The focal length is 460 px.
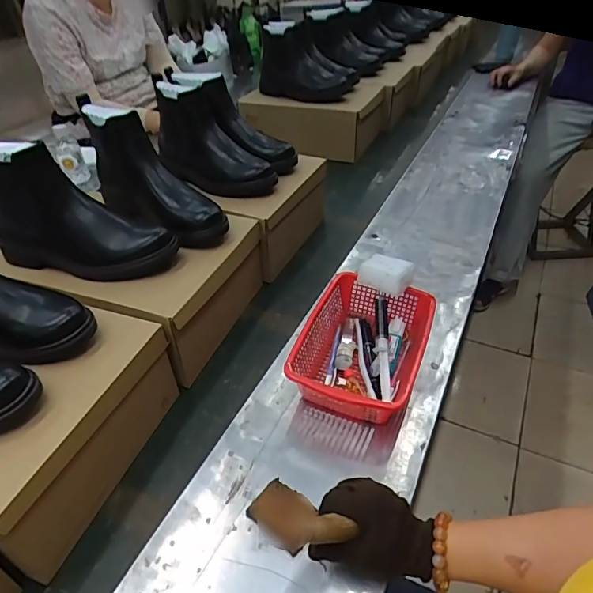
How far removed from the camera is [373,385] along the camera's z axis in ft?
1.951

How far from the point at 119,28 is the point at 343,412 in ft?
4.370

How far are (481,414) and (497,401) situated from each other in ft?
0.293

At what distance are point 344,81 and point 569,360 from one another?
125.3cm

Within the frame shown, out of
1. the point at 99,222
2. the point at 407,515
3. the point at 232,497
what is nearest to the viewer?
the point at 407,515

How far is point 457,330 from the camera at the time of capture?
0.691 meters

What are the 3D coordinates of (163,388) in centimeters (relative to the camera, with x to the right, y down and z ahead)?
(-16.8, 11.6, 57.9)

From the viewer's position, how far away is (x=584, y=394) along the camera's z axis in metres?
1.538

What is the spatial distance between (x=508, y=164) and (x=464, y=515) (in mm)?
919

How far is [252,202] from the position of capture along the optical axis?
80.3cm

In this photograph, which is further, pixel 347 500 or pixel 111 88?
pixel 111 88

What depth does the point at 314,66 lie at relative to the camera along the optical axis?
1.176 m

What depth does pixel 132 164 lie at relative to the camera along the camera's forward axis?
671mm

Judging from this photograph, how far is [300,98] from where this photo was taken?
116.3cm

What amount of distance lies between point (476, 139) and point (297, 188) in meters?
0.664

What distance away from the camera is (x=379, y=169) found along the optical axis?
1173mm

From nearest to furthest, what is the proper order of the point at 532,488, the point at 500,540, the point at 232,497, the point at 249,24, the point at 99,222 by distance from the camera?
the point at 500,540, the point at 232,497, the point at 99,222, the point at 532,488, the point at 249,24

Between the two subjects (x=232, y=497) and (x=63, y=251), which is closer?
(x=232, y=497)

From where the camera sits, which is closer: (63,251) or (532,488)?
(63,251)

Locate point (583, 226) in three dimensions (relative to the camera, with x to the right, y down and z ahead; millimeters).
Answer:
(1378, -336, 2211)

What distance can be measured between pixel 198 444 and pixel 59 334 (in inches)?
8.33

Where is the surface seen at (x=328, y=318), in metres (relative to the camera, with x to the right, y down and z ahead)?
(0.046, 0.031, 0.666)

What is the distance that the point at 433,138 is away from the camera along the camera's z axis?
1.220 metres
